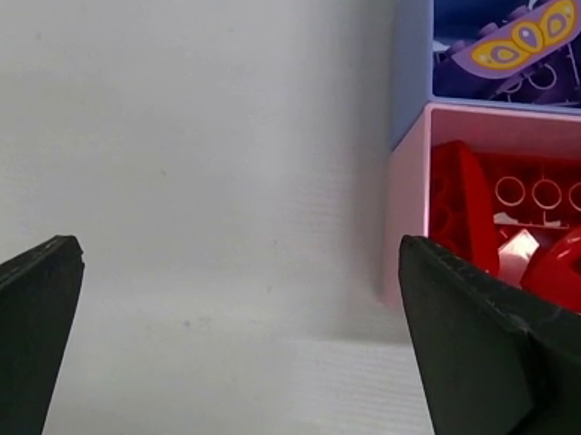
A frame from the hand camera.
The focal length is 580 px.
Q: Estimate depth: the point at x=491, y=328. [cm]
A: 9
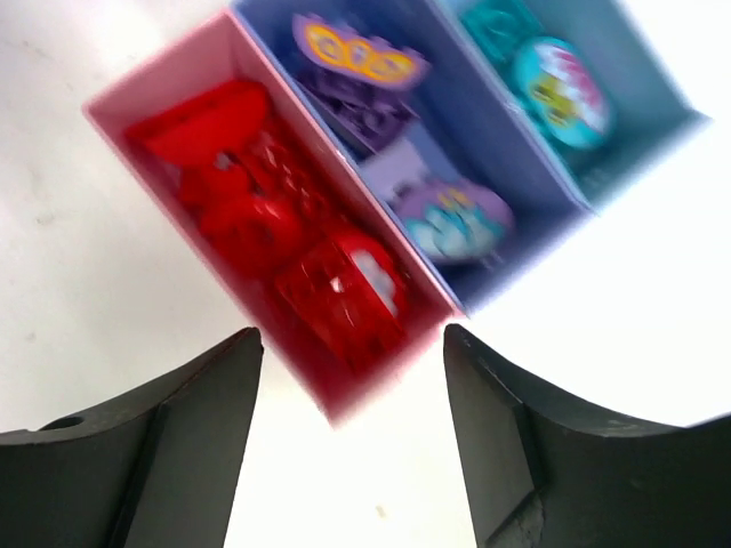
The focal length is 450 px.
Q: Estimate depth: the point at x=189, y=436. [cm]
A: 9
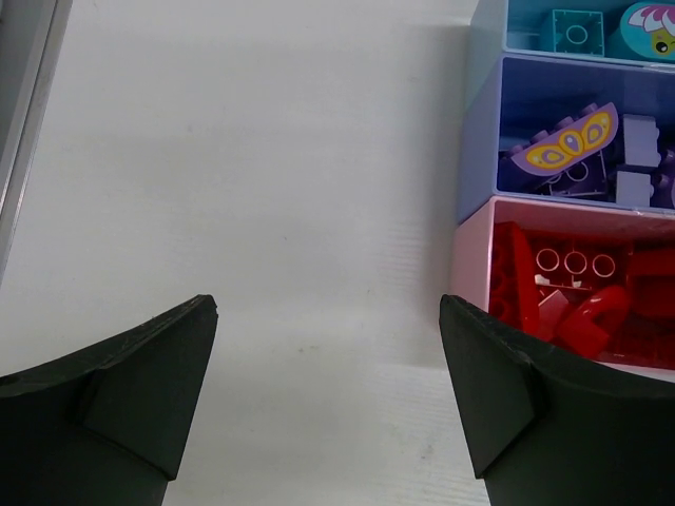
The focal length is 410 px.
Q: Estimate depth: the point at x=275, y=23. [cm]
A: 29
